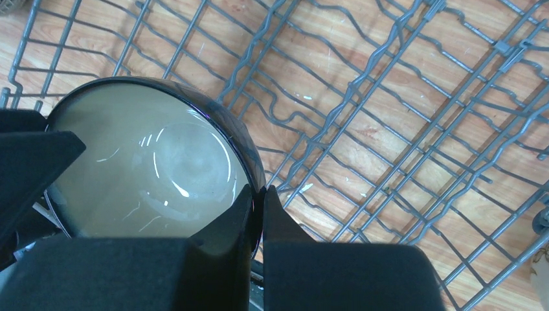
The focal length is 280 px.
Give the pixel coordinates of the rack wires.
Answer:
(401,129)

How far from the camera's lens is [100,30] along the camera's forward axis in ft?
1.08

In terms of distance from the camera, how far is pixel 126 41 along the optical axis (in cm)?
32.4

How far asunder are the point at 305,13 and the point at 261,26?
0.05m

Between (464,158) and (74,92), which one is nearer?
(74,92)

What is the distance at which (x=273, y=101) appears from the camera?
30.7 cm

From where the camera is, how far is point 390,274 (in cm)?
3.1

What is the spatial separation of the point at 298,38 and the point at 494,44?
0.18m

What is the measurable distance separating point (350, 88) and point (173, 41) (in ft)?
0.67

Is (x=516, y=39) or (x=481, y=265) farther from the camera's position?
(x=481, y=265)

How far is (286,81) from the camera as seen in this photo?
11.91 inches

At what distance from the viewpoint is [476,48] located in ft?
0.86

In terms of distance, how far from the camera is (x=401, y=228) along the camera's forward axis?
313 mm

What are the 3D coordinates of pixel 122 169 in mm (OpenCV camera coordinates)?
(-94, 10, 175)

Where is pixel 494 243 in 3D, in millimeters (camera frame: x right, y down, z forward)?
(240, 97, 297)

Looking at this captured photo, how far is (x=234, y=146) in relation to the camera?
11.9 cm

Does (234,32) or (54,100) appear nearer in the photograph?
(234,32)

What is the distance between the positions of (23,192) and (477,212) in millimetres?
373
